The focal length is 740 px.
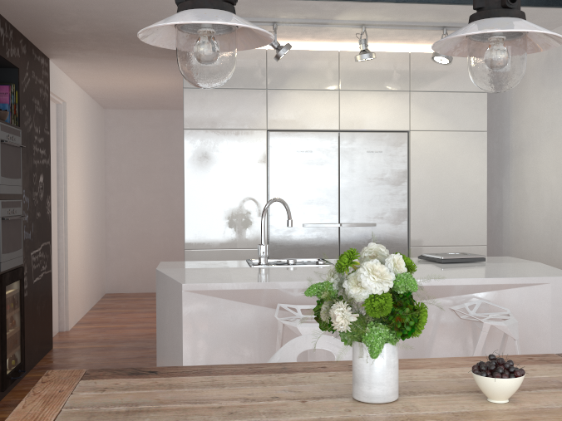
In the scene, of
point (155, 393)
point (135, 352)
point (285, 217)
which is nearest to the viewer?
point (155, 393)

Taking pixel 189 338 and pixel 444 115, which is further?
pixel 444 115

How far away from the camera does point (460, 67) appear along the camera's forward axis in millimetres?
5823

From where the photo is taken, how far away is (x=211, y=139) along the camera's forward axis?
18.4 feet

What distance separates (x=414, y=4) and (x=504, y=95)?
1891 millimetres

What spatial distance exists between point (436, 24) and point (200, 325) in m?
2.73

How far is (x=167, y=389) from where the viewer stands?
2.20 meters

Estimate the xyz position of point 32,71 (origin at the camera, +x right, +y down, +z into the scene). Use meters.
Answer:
(-1.92, -1.08, 5.77)

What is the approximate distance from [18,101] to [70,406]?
3.79m

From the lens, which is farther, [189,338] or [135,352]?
[135,352]

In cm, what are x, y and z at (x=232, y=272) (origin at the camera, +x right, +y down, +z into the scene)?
(-27, 34, 405)

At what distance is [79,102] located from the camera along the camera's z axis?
26.2 ft

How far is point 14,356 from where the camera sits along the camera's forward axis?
5109 mm

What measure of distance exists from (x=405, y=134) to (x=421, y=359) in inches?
136

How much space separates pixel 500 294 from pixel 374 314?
7.00 feet

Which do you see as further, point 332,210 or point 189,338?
point 332,210

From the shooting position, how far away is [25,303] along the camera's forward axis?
5461 mm

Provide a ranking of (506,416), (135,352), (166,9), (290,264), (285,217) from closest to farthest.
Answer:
(506,416)
(290,264)
(166,9)
(285,217)
(135,352)

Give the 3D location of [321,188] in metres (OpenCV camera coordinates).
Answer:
(0.31, -0.17, 5.73)

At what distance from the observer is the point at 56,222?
23.4 feet

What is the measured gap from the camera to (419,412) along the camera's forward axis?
1.95 metres

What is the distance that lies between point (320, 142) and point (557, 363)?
136 inches

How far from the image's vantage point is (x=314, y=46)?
5.83m
